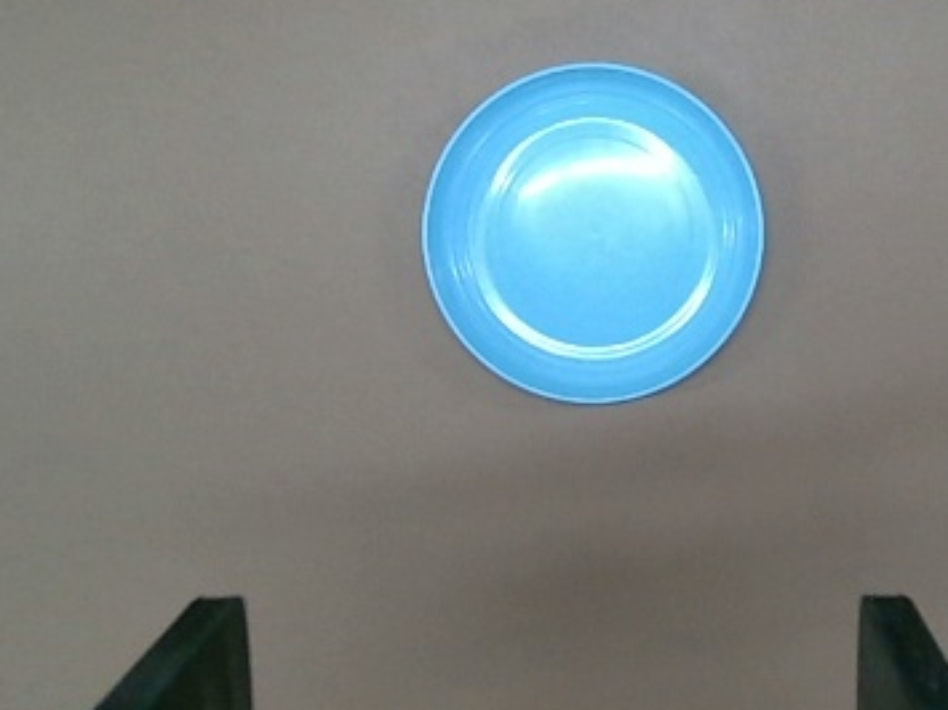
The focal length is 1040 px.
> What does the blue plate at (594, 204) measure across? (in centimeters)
19.7 cm
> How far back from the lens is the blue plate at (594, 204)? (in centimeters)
61.2 cm
